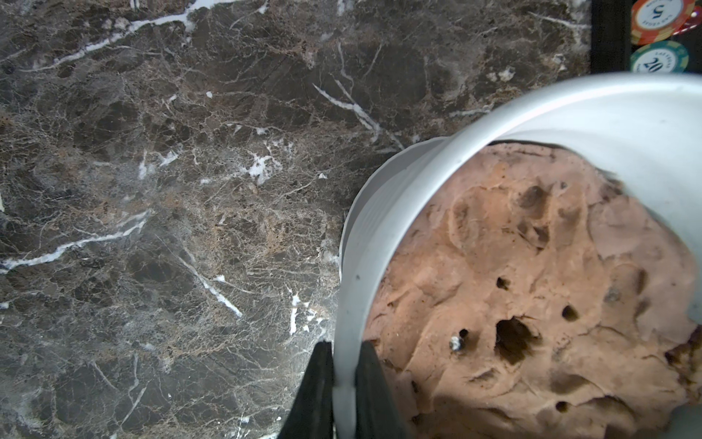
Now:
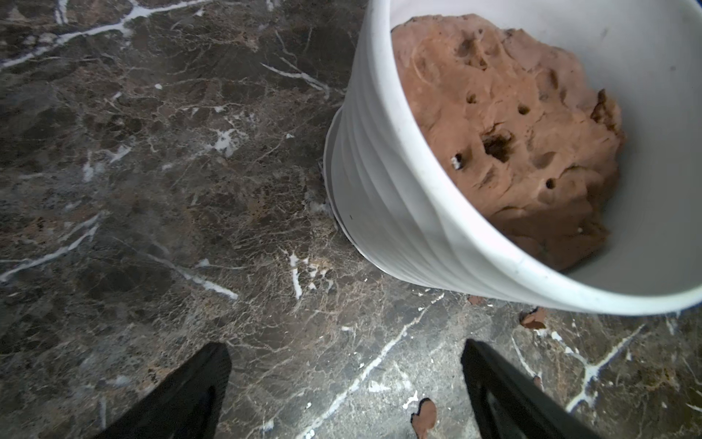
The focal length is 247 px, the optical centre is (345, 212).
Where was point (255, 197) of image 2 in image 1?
[275, 231]
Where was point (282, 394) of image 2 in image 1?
[260, 403]
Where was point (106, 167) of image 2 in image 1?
[156, 169]
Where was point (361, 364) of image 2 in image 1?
hidden
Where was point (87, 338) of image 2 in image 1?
[130, 308]
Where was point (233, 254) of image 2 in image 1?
[245, 278]
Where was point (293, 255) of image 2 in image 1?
[296, 295]
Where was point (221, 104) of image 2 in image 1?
[263, 126]
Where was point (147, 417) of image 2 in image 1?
on the gripper
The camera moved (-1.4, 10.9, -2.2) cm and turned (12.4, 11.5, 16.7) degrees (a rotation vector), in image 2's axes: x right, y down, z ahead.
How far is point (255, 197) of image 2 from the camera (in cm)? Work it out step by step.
Same point in image 1: (275, 231)
Lens distortion: small
Without the rotation = (275, 231) rotated by (-12.4, -11.5, -16.7) degrees = (231, 320)
Shift in y = 320 - 197 = 123 px
Pixels from centre = 320 - 212 = 108 px
Depth = (focal length × move down - pixels from centre × move ahead) / shift = (247 × 10.9 - 108 × (-2.2)) / 123 = (2692.3 - (-237.6)) / 123 = 2929.9 / 123 = 23.8 cm
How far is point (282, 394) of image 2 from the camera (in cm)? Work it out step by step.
Same point in image 1: (260, 403)
Lens distortion: small, but non-square pixels can throw off triangulation
Depth by eye ≈ 21.2 cm
